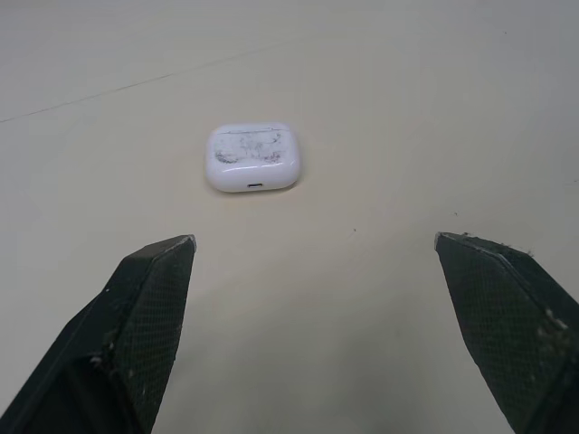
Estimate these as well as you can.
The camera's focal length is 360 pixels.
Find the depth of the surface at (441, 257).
approx. 9.8 centimeters
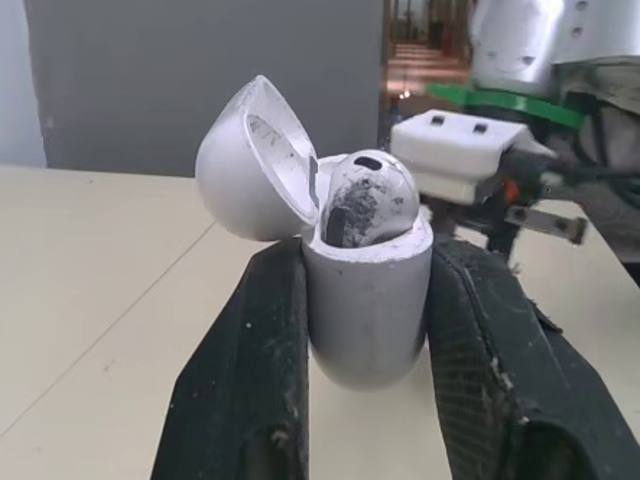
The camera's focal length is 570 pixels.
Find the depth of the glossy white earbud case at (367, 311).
approx. 8.2 centimeters
